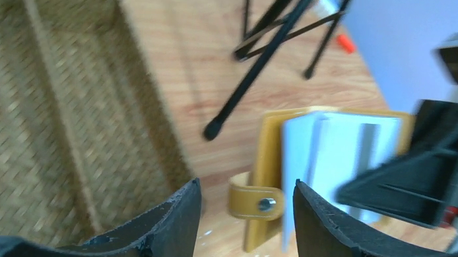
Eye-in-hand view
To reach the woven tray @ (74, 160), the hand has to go left.
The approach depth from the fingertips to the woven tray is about 52 mm.
